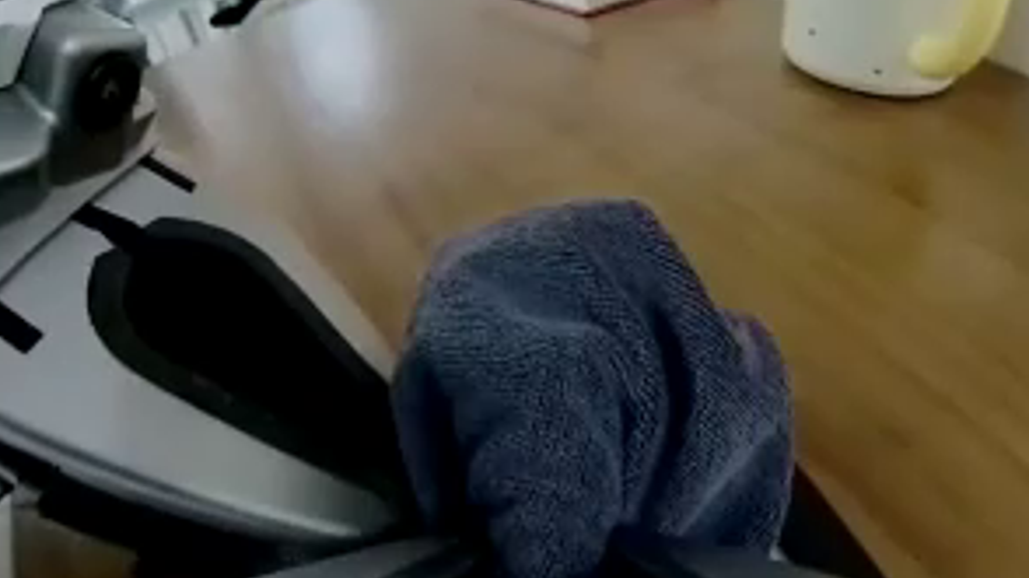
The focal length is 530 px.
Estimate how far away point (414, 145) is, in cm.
29.2
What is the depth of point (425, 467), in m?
0.11
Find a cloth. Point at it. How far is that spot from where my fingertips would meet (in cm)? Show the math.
Where the fingertips would meet: pixel (525, 523), depth ≈ 10.7 cm
Cloth: pixel (579, 394), depth ≈ 10.0 cm
Ahead = object depth - fingertip depth = 10.0 - 10.7 = -0.7 cm
Right of the fingertips ≈ 1.1 cm
Down from the fingertips ≈ -3.0 cm
Total distance = sqrt(ahead^2 + right^2 + down^2) = sqrt((-0.7)^2 + 1.1^2 + (-3.0)^2) = 3.3 cm
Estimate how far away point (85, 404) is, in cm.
6.7
